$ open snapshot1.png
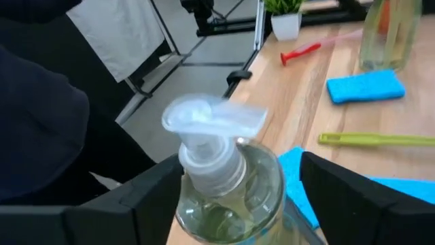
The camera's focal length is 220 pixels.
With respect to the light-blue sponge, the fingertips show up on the left side of the frame.
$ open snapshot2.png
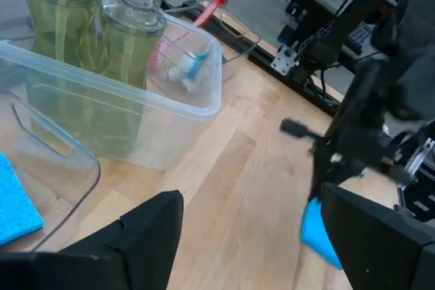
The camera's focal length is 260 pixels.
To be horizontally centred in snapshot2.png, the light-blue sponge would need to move right.
